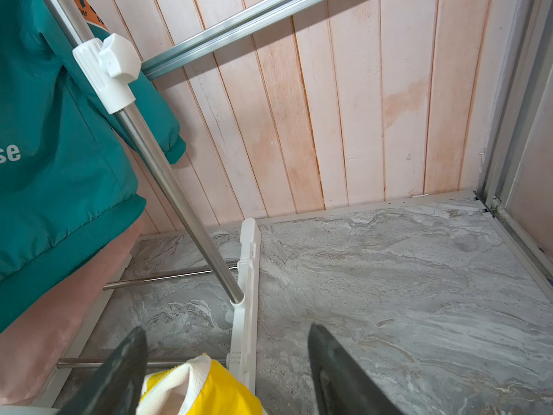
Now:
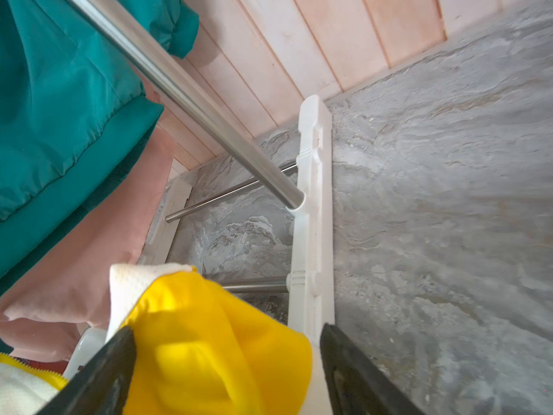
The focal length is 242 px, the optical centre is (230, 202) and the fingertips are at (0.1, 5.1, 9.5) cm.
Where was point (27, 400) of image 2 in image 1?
out of view
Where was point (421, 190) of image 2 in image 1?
[309, 303]
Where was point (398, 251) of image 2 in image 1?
[295, 342]
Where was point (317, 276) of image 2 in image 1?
[247, 356]
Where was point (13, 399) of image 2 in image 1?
out of view
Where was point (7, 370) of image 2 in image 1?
out of view
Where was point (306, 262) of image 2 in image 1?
[242, 345]
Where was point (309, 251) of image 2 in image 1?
[243, 337]
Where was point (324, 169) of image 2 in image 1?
[255, 274]
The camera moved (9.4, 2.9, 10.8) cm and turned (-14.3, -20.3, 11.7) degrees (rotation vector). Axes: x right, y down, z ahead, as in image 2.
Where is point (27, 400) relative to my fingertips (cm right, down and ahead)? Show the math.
In image 1: out of view, so can't triangulate
Estimated depth: about 16.0 cm
Right of the camera: about -13.4 cm
Down from the camera: about 12.3 cm
From the fingertips = (right, down, depth) - fingertips = (-13.4, 12.3, 16.0) - (0.1, 5.1, 9.5) = (-13.5, 7.2, 6.5) cm
Is that point where the fingertips would close? no
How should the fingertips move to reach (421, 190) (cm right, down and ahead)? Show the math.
In image 1: (309, 303)
Lens distortion: small, but non-square pixels can throw off triangulation
Estimated depth: about 23.6 cm
Right of the camera = (x - centre x) * depth / focal length = (421 - 230) * 23.6 / 242 = 18.6 cm
Down from the camera = (y - centre y) * depth / focal length = (190 - 202) * 23.6 / 242 = -1.2 cm
From the fingertips = (right, down, depth) - fingertips = (18.6, -1.2, 23.6) - (0.1, 5.1, 9.5) = (18.5, -6.3, 14.1) cm
Is that point where the fingertips would close? no
